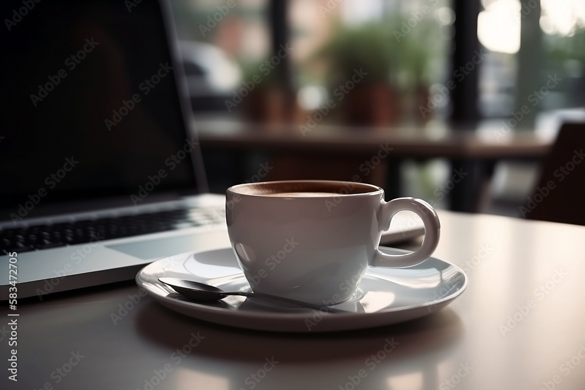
Prompt: Kindly provide the distance between the white coffee cup near [317, 236] and the metal spoon near [220, 293].
Response: About 53 millimetres

Prompt: Distance of the spot at pixel [316, 254] from the lens?
Response: About 425 millimetres

Prompt: How far is the spot at pixel [25, 331] from me, looking through this camera?
Response: About 408 millimetres

Prompt: Distance of the spot at pixel [286, 277] relative to the spot at pixel [25, 331]?
Response: About 122 millimetres

Prompt: how far away is the spot at pixel [299, 265] from the spot at pixel [316, 254]
Response: About 10 millimetres

Prompt: Estimate the distance from the camera to the metal spoon.
Response: About 420 millimetres

Prompt: Estimate the camera's range to the white coffee cup.
Response: About 423 millimetres

